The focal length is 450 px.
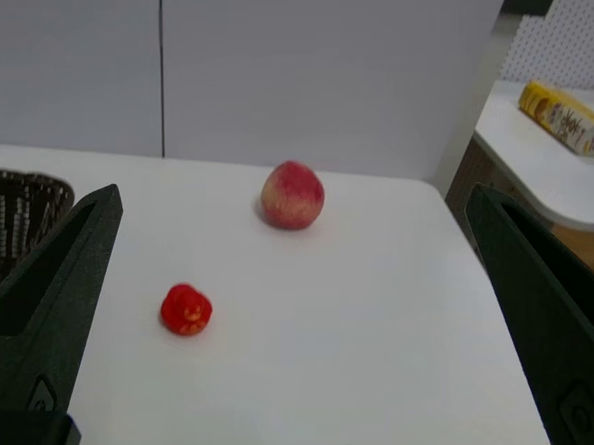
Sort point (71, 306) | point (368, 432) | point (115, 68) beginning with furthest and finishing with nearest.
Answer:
point (115, 68) → point (368, 432) → point (71, 306)

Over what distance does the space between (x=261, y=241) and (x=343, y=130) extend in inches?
8.37

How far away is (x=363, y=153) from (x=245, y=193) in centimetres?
18.3

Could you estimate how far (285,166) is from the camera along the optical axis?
525mm

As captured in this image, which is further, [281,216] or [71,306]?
[281,216]

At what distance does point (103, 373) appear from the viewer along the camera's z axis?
358 mm

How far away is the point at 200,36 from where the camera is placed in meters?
0.548

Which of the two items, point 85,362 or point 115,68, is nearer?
point 85,362

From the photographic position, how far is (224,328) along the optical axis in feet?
1.374

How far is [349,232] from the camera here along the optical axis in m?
0.586

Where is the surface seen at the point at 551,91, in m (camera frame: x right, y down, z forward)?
(0.552, -0.285, 1.036)

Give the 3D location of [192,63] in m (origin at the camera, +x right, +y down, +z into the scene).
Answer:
(-0.134, -0.203, 0.567)

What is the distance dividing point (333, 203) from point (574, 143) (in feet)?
1.944

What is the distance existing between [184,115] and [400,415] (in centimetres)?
45.0

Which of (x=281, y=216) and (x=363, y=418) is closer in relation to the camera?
(x=363, y=418)

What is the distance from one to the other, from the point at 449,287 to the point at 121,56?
0.486 metres

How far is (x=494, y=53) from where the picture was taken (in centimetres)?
59.4

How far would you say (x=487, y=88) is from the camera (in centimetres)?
62.3

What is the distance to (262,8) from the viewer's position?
0.536 meters

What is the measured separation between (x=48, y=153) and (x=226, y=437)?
1.629 feet

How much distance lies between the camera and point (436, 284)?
1.731 feet

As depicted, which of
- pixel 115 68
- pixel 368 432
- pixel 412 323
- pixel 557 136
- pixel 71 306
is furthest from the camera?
pixel 557 136

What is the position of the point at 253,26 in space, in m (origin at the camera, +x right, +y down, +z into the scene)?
(-0.053, -0.239, 0.547)
